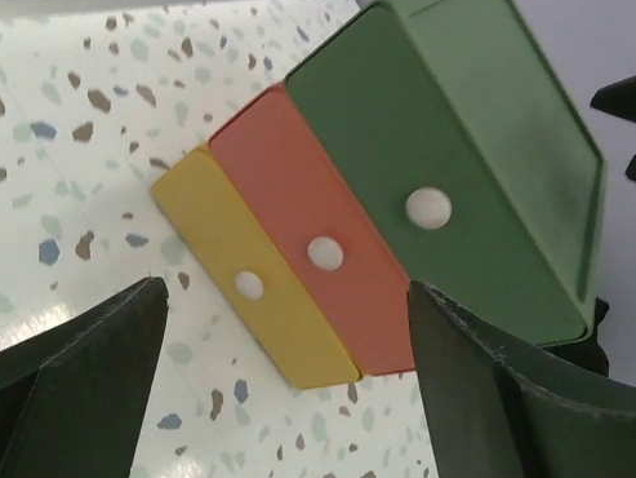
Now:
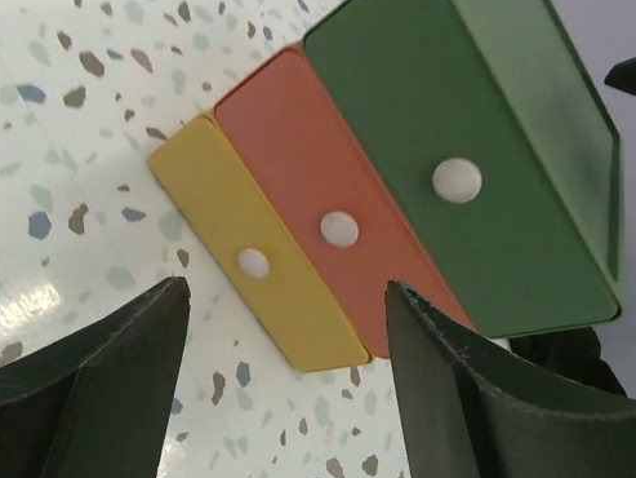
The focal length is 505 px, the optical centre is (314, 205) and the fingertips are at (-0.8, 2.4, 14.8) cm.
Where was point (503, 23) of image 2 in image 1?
[473, 61]
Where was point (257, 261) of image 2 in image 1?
[252, 283]
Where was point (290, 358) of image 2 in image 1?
[287, 376]
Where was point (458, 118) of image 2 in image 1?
[426, 151]
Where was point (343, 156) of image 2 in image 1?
[326, 186]
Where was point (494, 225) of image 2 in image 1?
[465, 249]
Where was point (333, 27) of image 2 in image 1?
[310, 70]
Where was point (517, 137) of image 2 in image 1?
[481, 169]
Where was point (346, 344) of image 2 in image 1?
[339, 362]
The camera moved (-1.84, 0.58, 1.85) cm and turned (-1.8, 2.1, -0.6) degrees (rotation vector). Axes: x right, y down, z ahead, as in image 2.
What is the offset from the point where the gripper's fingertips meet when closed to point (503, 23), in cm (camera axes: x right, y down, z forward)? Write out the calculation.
Same point in image 1: (473, 61)
Lens distortion: small
Corrected for the turn = (473, 61) rotated by (1.8, -2.1, 0.6) degrees = (456, 47)
Disparity in x = 456 − 503 = -47 px
Pixels from centre = 456 − 314 = 142 px
Depth = (focal length × move right − pixels from centre × move ahead) ÷ disparity = (505 × (-1.84) − 142 × 1.85) ÷ (-47) = (-929.2 − 262.7) ÷ (-47) = -1191.9 ÷ (-47) = 25.4 cm
Right of the camera ≈ 9.6 cm
Down from the camera ≈ -9.2 cm
Offset = (right, down, depth) − fingertips = (9.6, -9.2, 25.4) − (-0.8, 2.4, 14.8) = (10.4, -11.6, 10.6) cm
Between the fingers? no
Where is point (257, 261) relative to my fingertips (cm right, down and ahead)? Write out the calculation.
Same point in image 1: (252, 283)
Lens distortion: small
Corrected for the turn = (252, 283) rotated by (1.8, -2.1, 0.6) degrees = (233, 266)
Disparity in x = 233 − 257 = -24 px
Pixels from centre = 233 − 314 = -81 px
Depth = (focal length × move right − pixels from centre × move ahead) ÷ disparity = (505 × (-1.84) − (-81) × 1.85) ÷ (-24) = (-929.2 − (-149.85)) ÷ (-24) = -779.35 ÷ (-24) = 32.5 cm
Right of the camera = (x − centre x) × depth ÷ focal length = (257 − 314) × 32.5 ÷ 505 = -3.7 cm
Down from the camera = (y − centre y) × depth ÷ focal length = (261 − 205) × 32.5 ÷ 505 = 3.6 cm
Offset = (right, down, depth) − fingertips = (-3.7, 3.6, 32.5) − (-0.8, 2.4, 14.8) = (-2.9, 1.2, 17.7) cm
Between the fingers? no
